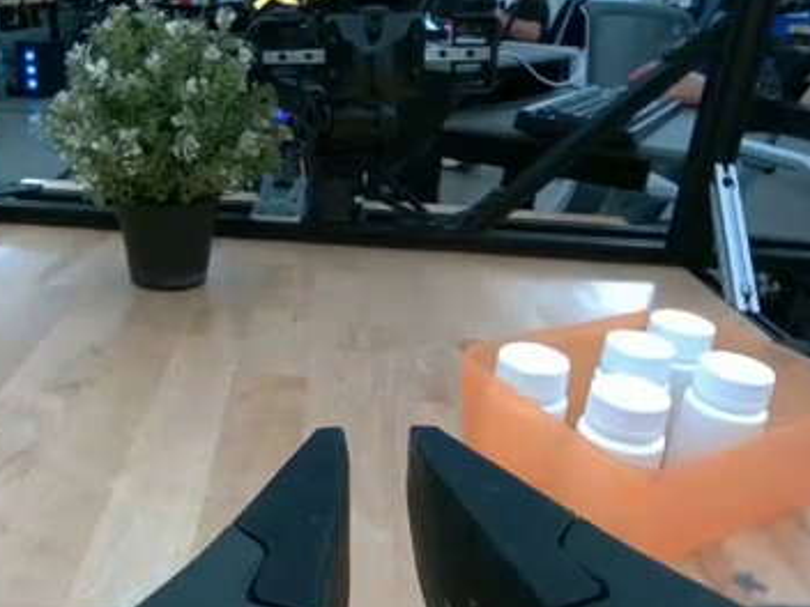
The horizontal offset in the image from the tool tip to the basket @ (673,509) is 0.149 meters right.
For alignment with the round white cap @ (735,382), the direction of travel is right.
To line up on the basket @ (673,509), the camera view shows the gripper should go down.
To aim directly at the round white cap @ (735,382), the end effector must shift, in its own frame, down.
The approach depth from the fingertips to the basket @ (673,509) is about 0.178 meters.
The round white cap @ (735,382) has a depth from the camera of 0.359 meters.
